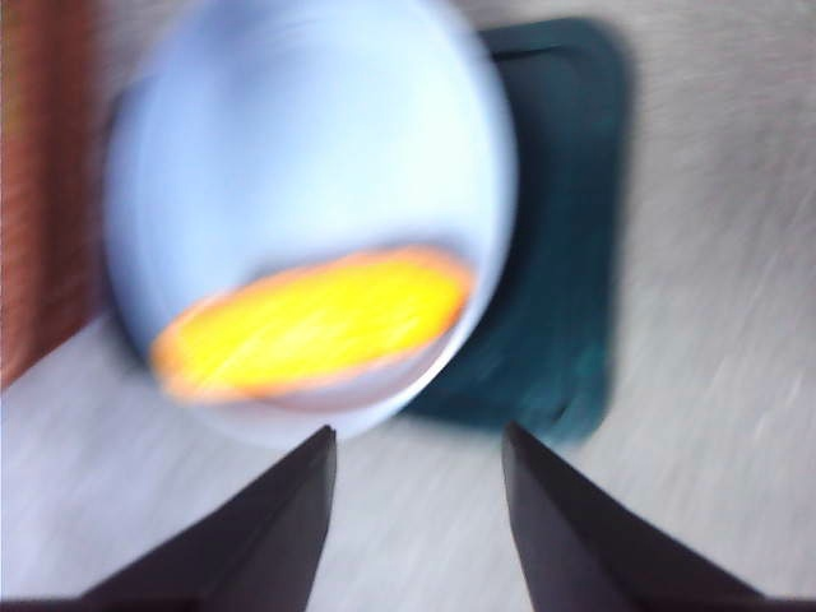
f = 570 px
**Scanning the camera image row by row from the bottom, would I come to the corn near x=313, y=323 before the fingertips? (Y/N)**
N.

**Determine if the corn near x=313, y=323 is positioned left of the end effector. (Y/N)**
Y

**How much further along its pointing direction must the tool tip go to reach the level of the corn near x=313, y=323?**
0.095 m from the fingertips.

